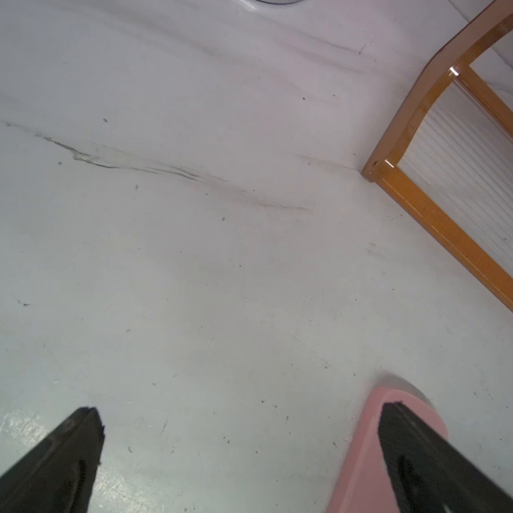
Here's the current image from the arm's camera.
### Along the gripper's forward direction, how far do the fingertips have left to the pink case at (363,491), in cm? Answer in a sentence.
Only counting the approach direction, the pink case at (363,491) is forward of the fingertip plane by 7.0 cm.

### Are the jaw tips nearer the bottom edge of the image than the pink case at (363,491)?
No.

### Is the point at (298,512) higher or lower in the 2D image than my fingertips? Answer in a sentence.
In the 2D image, the point at (298,512) appears lower than the fingertips.

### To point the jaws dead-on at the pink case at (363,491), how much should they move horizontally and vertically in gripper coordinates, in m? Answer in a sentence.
It's 0.109 m to the right and 0.187 m down in the gripper's frame.

